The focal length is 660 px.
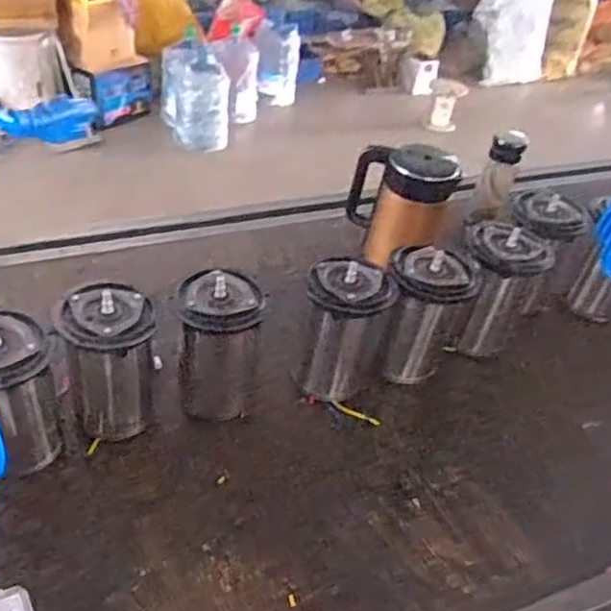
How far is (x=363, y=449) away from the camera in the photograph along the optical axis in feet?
3.385

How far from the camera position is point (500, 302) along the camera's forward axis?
1.229 m

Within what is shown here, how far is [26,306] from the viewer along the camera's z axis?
3.896 ft

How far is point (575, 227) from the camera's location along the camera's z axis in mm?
1298

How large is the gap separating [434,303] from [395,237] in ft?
1.055

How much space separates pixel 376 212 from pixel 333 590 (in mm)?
799

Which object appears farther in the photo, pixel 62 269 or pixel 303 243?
pixel 303 243

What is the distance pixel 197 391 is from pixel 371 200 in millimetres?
605

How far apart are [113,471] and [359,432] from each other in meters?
0.388

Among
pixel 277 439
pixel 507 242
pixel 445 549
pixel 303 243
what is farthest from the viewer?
pixel 303 243

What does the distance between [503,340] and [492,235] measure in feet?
0.753

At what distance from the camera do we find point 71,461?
3.053 ft

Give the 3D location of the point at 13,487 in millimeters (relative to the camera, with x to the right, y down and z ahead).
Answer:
(-421, 264, 888)

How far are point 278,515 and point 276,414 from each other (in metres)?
0.186

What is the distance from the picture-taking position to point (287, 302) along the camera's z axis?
148.7 cm

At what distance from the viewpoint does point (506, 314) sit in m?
1.268

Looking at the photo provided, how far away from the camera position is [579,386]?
140.5 cm

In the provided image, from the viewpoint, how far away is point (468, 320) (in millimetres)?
1201

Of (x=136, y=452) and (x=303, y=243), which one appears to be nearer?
(x=136, y=452)

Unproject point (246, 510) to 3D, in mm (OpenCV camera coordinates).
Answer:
(-88, 301, 924)

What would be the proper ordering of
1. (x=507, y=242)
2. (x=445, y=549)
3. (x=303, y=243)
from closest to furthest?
(x=445, y=549)
(x=507, y=242)
(x=303, y=243)

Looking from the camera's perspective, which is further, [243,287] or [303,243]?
[303,243]

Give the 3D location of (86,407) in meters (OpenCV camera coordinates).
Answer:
(-0.321, 0.153, 0.924)
